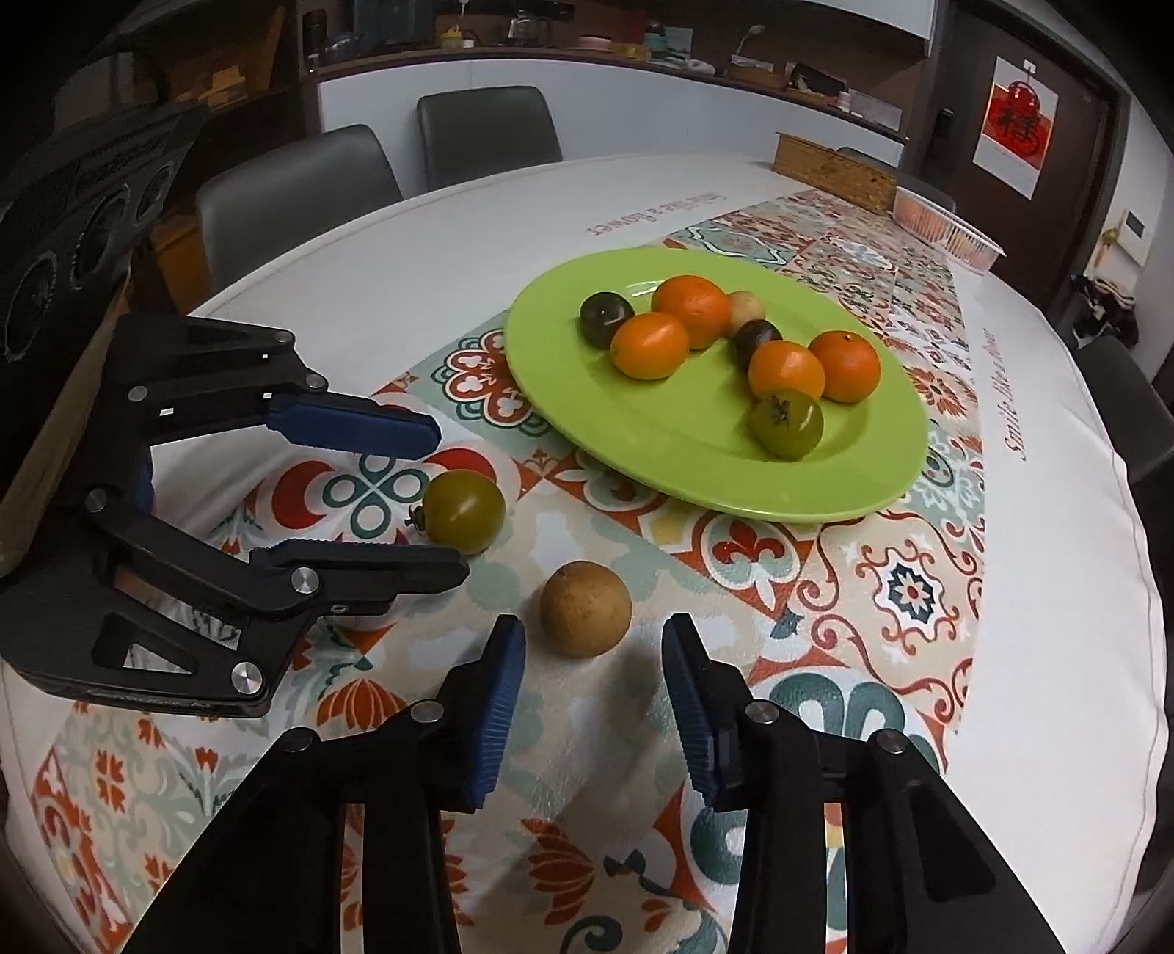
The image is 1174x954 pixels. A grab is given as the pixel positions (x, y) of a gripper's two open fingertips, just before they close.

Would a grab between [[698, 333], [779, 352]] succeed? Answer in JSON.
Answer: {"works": true}

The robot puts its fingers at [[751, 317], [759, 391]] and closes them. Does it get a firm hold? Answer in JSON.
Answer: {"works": true}

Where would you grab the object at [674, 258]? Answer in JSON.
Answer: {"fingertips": [[710, 316], [780, 378]]}

